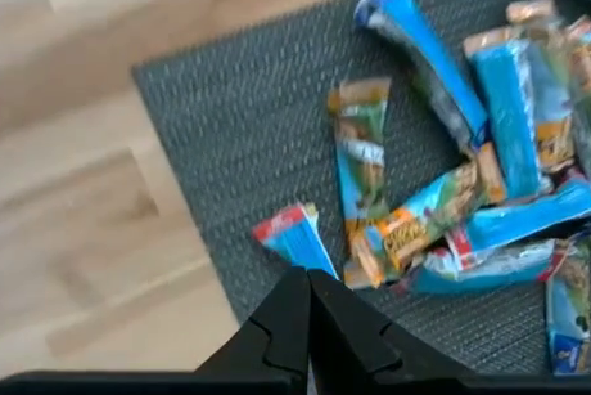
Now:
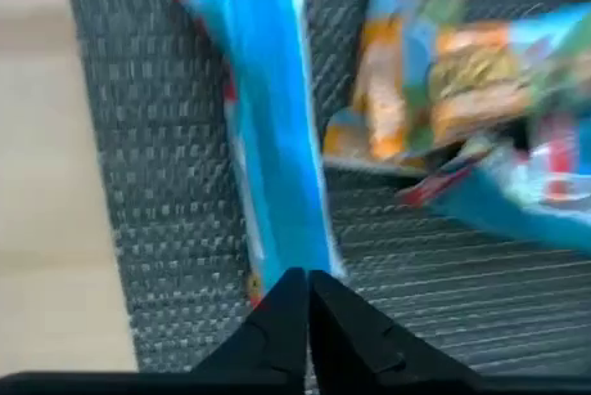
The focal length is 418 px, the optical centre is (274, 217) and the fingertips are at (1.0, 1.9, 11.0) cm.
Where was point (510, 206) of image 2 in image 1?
[448, 278]
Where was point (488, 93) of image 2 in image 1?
[413, 242]
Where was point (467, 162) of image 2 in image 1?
[417, 266]
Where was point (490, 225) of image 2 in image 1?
[441, 290]
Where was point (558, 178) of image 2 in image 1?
[465, 257]
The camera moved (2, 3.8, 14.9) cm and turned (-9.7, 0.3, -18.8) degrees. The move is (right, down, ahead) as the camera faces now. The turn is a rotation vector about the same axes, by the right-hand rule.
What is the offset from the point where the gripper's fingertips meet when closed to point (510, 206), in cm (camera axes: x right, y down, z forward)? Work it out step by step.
In image 1: (448, 278)
Lens distortion: small
Corrected for the turn = (448, 278) rotated by (9.7, -0.3, 18.8) degrees = (425, 259)
Disparity in x = 425 - 510 = -85 px
Pixels from centre = 425 - 274 = 151 px
Depth = (focal length · move right - pixels from centre · move ahead) / disparity = (418 · 2 - 151 · 14.9) / (-85) = (836 - 2249.9) / (-85) = -1413.9 / (-85) = 16.6 cm
Right of the camera = (x - centre x) · depth / focal length = (510 - 274) · 16.6 / 418 = 9.4 cm
Down from the camera = (y - centre y) · depth / focal length = (206 - 217) · 16.6 / 418 = -0.4 cm
Offset = (right, down, depth) - fingertips = (9.4, -0.4, 16.6) - (1.0, 1.9, 11.0) = (8.4, -2.3, 5.6) cm
Between the fingers? no
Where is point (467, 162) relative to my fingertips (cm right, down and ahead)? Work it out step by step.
In image 1: (417, 266)
Lens distortion: small
Corrected for the turn = (417, 266) rotated by (9.7, -0.3, 18.8) degrees = (401, 239)
Disparity in y = 239 - 162 = 77 px
Pixels from centre = 239 - 217 = 22 px
Depth = (focal length · move down - pixels from centre · move ahead) / disparity = (418 · 3.8 - 22 · 14.9) / 77 = (1588.4 - 327.8) / 77 = 1260.6 / 77 = 16.4 cm
Right of the camera = (x - centre x) · depth / focal length = (467 - 274) · 16.4 / 418 = 7.6 cm
Down from the camera = (y - centre y) · depth / focal length = (162 - 217) · 16.4 / 418 = -2.2 cm
Offset = (right, down, depth) - fingertips = (7.6, -2.2, 16.4) - (1.0, 1.9, 11.0) = (6.6, -4.1, 5.4) cm
Between the fingers? no
